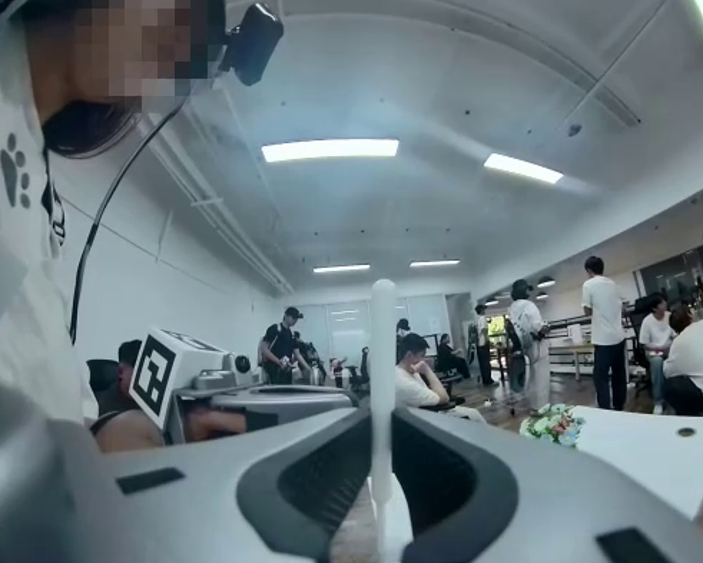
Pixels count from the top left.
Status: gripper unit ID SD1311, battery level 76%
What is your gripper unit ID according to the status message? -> The gripper unit ID is SD1311.
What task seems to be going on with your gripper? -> Holding a thin white stick-like object
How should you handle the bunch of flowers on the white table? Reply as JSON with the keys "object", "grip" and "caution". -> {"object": "bunch of flowers", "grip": "light, around the base or stems", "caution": "avoid crushing the petals"}
nearer the camera? the flowers at 551,424 or the spot at 404,304 -> The flowers at 551,424
Is the spot at 305,123 at a shallower depth than the spot at 202,267? -> Yes
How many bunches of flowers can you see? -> Just one
Give the range difference of the spot at 314,235 relative to the spot at 421,398. -> 11.8 feet
